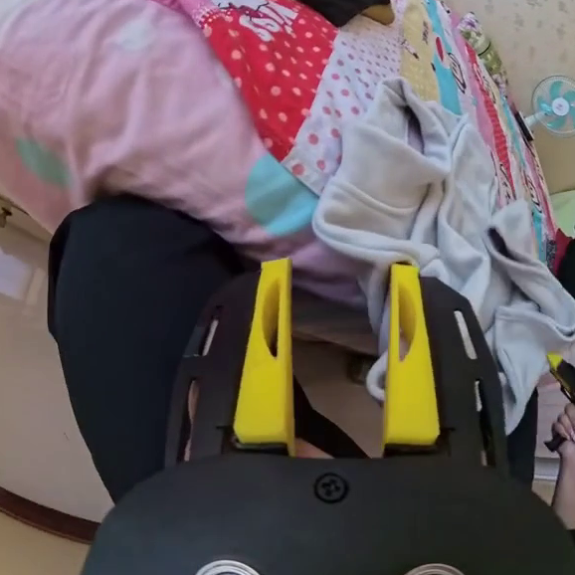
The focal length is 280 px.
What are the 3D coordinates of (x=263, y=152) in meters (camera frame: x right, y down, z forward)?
(-0.021, -0.099, 0.195)

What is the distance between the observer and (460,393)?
0.211ft

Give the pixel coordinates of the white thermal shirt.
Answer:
(430, 210)

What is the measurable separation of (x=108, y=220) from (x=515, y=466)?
679 mm

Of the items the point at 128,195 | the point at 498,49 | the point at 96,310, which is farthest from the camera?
the point at 498,49

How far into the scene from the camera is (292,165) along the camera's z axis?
0.202m

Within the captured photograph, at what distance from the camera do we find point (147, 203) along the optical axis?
196 millimetres

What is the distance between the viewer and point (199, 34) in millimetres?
152

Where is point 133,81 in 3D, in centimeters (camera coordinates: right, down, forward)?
(-11.1, -13.2, 14.5)

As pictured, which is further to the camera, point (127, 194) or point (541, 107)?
point (541, 107)

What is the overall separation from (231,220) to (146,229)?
6.3 cm

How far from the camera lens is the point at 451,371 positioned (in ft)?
0.230

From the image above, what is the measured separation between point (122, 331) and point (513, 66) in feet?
6.727

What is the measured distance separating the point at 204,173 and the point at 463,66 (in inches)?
38.27

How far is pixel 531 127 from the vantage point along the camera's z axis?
1.070 meters

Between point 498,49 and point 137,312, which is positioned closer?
point 137,312

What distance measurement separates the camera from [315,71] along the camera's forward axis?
8.86 inches

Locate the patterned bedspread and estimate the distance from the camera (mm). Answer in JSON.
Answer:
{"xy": [161, 81], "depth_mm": 154}

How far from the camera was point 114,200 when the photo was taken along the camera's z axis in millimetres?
190
